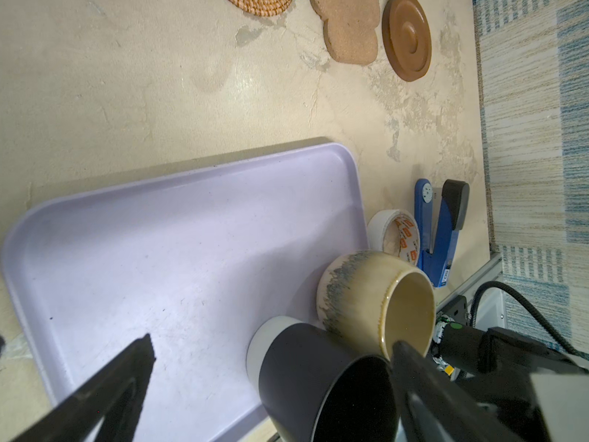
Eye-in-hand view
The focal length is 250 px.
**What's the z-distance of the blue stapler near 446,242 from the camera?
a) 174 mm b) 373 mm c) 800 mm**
b

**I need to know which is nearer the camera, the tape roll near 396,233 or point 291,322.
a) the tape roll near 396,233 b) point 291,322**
b

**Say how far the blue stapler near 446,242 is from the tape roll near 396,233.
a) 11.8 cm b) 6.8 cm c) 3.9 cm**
b

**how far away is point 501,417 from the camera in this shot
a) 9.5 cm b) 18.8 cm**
b

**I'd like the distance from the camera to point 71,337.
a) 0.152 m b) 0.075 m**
a

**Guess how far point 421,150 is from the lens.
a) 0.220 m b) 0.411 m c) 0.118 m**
b

